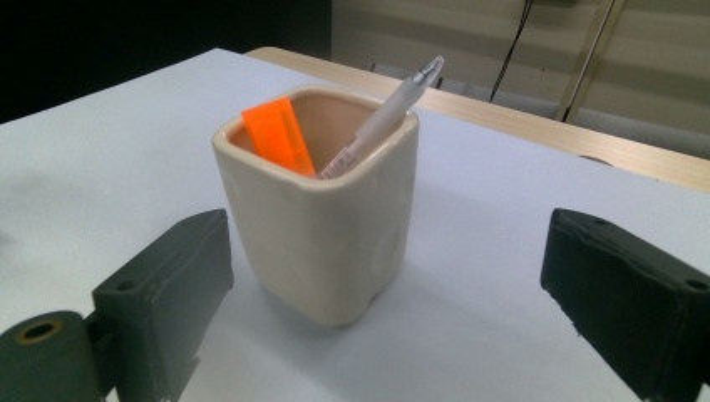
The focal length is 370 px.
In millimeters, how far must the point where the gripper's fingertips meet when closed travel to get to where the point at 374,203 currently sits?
48

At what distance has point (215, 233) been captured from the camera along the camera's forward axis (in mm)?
85

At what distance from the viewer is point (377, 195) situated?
159 millimetres

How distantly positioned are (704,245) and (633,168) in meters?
0.13

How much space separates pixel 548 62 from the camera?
1.29m

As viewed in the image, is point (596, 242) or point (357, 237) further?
point (357, 237)

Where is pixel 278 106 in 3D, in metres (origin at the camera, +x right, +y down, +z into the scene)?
(-0.037, -0.046, 0.177)

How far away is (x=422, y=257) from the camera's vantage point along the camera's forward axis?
0.25m

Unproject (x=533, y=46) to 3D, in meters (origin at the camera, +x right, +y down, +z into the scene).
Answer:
(0.636, -0.549, 1.287)

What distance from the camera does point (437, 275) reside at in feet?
0.79

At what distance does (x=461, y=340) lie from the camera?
0.20 m

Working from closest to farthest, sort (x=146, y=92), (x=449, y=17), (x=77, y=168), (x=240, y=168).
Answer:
(x=240, y=168), (x=77, y=168), (x=146, y=92), (x=449, y=17)

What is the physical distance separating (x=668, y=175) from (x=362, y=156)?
34.8 cm

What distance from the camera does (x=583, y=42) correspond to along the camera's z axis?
120.6 cm

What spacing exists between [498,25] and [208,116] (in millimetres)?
1247

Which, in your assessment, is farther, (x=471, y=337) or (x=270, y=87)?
(x=270, y=87)

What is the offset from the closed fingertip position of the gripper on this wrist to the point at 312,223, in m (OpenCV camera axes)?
(-0.026, 0.003, 0.038)

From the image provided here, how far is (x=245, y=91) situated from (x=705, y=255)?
0.46 meters

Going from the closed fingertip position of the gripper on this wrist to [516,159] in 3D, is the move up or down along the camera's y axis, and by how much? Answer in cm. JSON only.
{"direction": "up", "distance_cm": 4.4}

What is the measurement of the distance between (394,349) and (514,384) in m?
0.06

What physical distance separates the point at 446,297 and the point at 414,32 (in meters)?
1.47

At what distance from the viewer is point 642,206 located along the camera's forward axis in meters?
0.29

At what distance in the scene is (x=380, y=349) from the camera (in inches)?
7.92

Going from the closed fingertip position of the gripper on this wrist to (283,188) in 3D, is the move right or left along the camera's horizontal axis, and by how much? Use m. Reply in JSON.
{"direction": "left", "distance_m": 0.037}

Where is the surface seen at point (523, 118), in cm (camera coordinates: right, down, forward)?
(20.5, -10.0, 43.9)

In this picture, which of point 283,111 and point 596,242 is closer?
point 596,242

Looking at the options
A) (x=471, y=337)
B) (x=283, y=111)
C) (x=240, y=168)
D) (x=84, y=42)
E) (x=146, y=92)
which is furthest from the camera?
(x=84, y=42)
